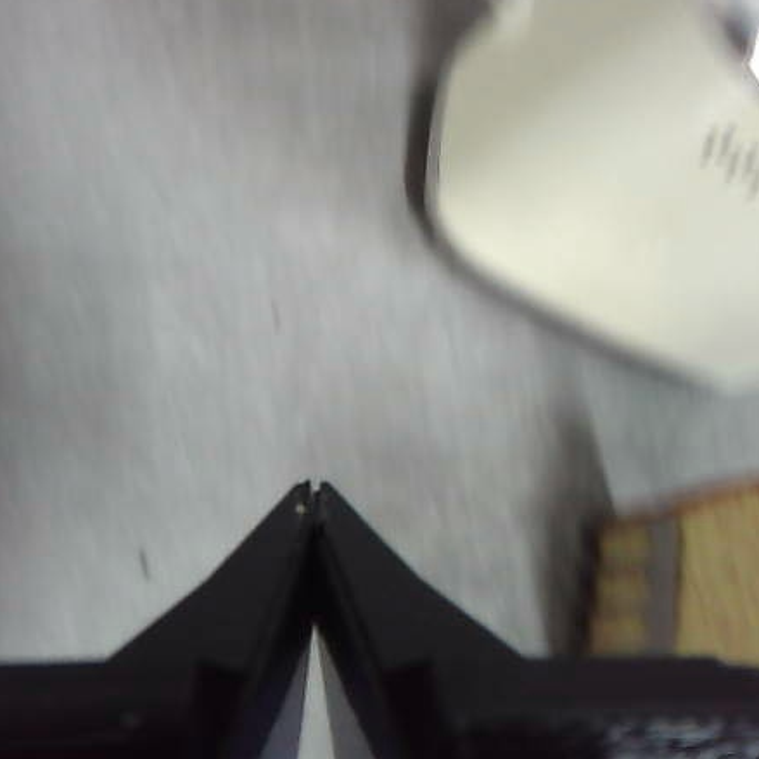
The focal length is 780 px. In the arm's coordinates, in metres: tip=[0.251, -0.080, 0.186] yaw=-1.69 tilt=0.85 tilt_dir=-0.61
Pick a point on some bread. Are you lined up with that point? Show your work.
Bread: at (723, 583)
Spot straight below the gripper: (75, 602)
Offset right in the image ≈ 0.245 m
Offset up in the image ≈ 0.008 m
Image right, in the arm's axes = (cos(yaw), sin(yaw)) = (cos(-1.69), sin(-1.69)) = (-0.119, -0.993)
Image up, in the arm's axes = (-sin(yaw), cos(yaw)) = (0.993, -0.119)
Move = offset right × image right + offset up × image up = 0.245 × (-0.119, -0.993) + 0.008 × (0.993, -0.119) = (-0.021, -0.244) m
Goal = tip + move = (0.251, -0.080) + (-0.021, -0.244) = (0.230, -0.324) m
Distance to move = √((-0.021)² + (-0.244)²) = 0.245 m
Lined up (within 0.02 m)? 0.245 ≥ 0.02, so no
